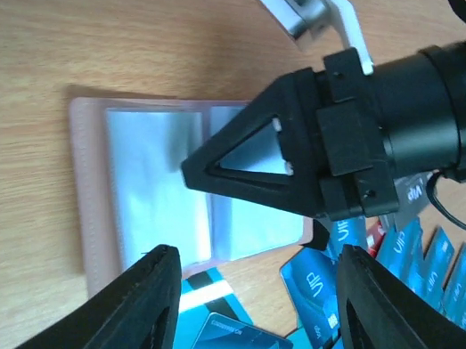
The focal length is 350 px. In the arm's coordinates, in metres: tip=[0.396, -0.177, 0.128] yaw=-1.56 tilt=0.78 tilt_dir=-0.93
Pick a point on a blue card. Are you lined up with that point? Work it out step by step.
Blue card: pixel (309, 274)
Spot straight below the gripper: (132, 200)
Gap right in the image ≈ 0.140 m
Gap up in the image ≈ -0.076 m
Image right, in the arm's axes = (cos(yaw), sin(yaw)) = (cos(-1.56), sin(-1.56)) = (0.011, -1.000)
Image up, in the arm's axes = (-sin(yaw), cos(yaw)) = (1.000, 0.011)
Move = gap right * image right + gap up * image up = 0.140 * (0.011, -1.000) + (-0.076) * (1.000, 0.011) = (-0.074, -0.141) m
Target = tip + move = (0.396, -0.177) + (-0.074, -0.141) = (0.322, -0.318) m
Length of the move = sqrt((-0.074)^2 + (-0.141)^2) = 0.159 m
Lined up (within 0.02 m)? 0.159 >= 0.02, so no
